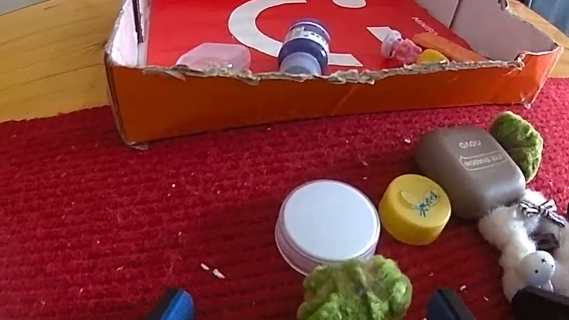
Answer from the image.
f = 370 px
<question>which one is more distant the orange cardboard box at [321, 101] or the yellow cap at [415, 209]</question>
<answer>The orange cardboard box</answer>
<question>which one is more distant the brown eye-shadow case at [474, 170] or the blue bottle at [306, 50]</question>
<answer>The blue bottle</answer>
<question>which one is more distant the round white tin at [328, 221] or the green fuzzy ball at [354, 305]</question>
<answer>The round white tin</answer>
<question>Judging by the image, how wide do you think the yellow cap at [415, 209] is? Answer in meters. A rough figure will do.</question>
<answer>0.03 metres</answer>
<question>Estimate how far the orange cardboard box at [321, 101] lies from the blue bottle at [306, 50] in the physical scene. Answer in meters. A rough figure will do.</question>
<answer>0.03 metres</answer>
